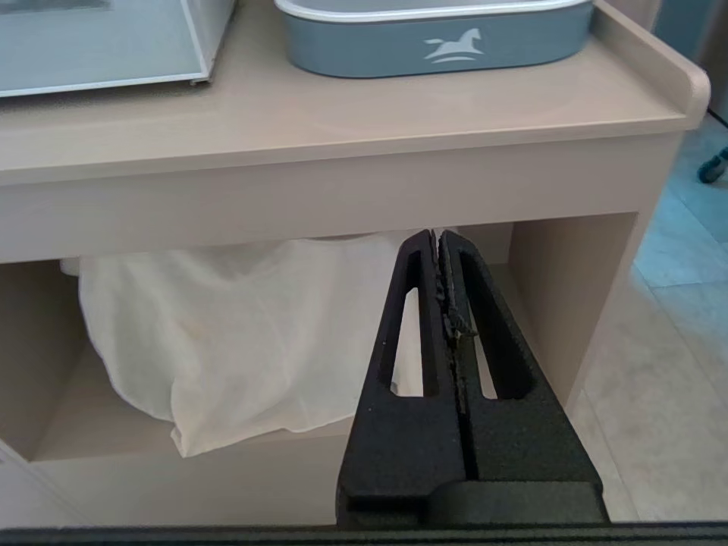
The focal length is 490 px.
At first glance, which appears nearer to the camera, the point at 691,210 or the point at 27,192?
the point at 27,192

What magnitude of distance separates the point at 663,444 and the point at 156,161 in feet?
3.894

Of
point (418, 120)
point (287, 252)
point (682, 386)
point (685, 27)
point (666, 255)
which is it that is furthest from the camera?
point (685, 27)

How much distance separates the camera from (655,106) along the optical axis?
0.402 metres

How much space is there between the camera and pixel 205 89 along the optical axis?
1.603 ft

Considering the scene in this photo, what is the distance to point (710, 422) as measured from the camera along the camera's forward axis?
43.20 inches

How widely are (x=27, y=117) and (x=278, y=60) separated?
0.242 metres

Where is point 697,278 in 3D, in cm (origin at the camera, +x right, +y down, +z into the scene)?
(100.2, 1.7, 140.0)

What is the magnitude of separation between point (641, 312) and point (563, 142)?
113.1cm

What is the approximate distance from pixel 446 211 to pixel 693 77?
9.02 inches

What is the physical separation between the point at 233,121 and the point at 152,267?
27.3 centimetres

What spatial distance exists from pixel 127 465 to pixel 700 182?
196.4 centimetres

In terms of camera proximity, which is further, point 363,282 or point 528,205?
point 363,282

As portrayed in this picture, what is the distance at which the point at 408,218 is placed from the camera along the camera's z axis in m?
0.463

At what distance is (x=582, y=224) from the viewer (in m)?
0.598

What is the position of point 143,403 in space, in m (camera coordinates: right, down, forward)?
(-0.332, 0.198, 0.758)

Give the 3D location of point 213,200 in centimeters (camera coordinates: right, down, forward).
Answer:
(-13.1, -6.4, 43.8)

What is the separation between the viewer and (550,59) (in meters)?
0.481

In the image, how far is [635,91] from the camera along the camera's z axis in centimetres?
42.6

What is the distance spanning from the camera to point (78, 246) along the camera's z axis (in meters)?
0.470

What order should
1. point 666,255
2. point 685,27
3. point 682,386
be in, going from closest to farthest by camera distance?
point 682,386
point 666,255
point 685,27

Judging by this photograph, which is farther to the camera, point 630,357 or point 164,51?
point 630,357

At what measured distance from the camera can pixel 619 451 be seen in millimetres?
1068
